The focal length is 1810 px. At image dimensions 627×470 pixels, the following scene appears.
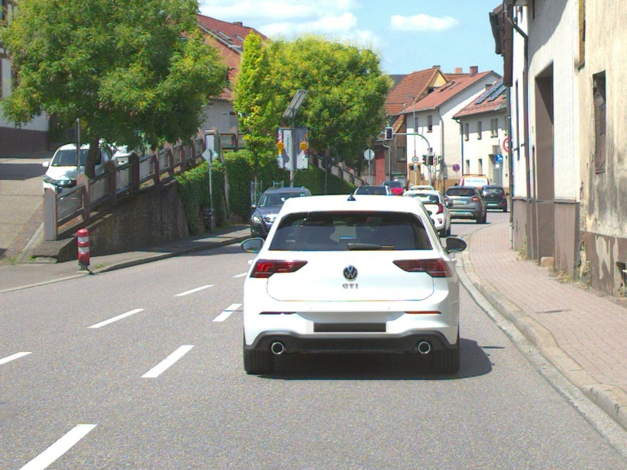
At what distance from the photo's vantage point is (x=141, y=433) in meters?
11.2

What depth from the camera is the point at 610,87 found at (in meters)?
22.4

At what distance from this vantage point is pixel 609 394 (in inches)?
488

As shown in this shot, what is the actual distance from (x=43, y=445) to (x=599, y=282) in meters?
14.4

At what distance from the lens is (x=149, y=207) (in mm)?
47094

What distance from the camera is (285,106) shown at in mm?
72186

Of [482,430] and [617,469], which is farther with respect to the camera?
[482,430]

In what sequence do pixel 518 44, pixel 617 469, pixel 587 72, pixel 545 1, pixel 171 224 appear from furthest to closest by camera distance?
pixel 171 224, pixel 518 44, pixel 545 1, pixel 587 72, pixel 617 469

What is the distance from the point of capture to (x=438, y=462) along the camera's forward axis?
9970 millimetres

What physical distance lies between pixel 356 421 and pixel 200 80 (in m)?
33.0

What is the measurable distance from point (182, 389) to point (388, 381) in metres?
1.61

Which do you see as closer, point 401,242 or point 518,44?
point 401,242

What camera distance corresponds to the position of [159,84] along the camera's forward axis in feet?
145

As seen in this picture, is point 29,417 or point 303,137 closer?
point 29,417

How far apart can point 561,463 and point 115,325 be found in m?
10.7

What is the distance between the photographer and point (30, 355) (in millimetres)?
16257

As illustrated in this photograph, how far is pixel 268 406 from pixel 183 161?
43.1 metres

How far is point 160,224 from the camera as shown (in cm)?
4843

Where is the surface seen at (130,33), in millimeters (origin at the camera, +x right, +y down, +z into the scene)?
(-4416, -4837, 43958)

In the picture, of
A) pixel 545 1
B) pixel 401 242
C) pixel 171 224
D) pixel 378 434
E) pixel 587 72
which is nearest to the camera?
pixel 378 434

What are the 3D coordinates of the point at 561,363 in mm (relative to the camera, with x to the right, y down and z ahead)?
(2132, 1102, 15549)

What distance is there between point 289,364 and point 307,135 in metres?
63.6

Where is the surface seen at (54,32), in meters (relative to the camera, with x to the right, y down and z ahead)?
(-6.25, -4.88, 44.07)
